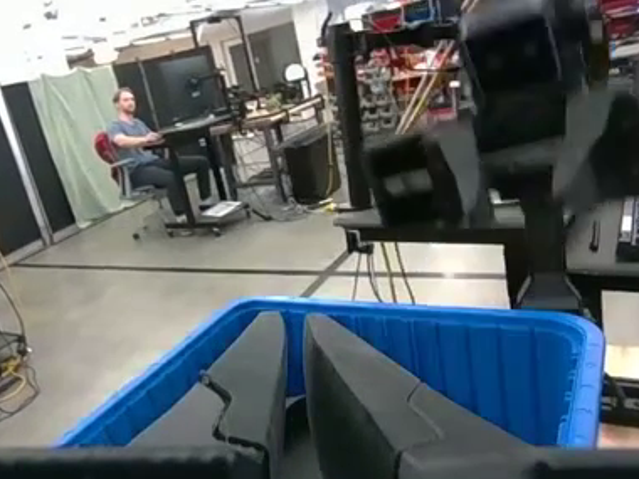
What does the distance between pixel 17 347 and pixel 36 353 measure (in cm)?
11.2

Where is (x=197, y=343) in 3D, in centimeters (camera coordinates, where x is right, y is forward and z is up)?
(-15.0, 65.4, -12.8)

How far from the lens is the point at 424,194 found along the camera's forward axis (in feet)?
1.127

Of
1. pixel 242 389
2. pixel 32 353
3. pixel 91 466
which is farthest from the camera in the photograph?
pixel 32 353

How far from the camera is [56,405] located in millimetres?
2450

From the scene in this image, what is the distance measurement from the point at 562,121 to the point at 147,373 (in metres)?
0.484

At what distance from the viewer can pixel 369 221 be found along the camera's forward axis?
1.163 m

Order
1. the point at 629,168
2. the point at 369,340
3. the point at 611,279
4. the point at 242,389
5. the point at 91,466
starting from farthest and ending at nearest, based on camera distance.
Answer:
1. the point at 611,279
2. the point at 369,340
3. the point at 629,168
4. the point at 242,389
5. the point at 91,466

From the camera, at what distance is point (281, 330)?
0.095 meters

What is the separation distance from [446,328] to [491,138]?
1.060 ft

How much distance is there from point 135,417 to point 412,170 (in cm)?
41.3

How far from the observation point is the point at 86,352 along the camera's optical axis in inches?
114.89

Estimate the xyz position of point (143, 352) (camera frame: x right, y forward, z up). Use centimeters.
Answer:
(-93.9, 280.5, -60.2)

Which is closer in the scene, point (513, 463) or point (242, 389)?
point (513, 463)

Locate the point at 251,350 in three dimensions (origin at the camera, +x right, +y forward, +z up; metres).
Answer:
(-0.011, 0.084, -0.017)

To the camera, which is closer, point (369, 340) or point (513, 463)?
point (513, 463)

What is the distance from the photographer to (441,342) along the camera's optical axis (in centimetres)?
60.4

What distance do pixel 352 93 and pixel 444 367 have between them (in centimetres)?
67.2

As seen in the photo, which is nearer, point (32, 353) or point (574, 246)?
point (574, 246)

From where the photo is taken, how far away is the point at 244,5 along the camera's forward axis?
204.84 inches

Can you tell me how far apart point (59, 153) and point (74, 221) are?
0.691 metres

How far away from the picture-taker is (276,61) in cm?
533.3

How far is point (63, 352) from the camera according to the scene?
296.7 cm
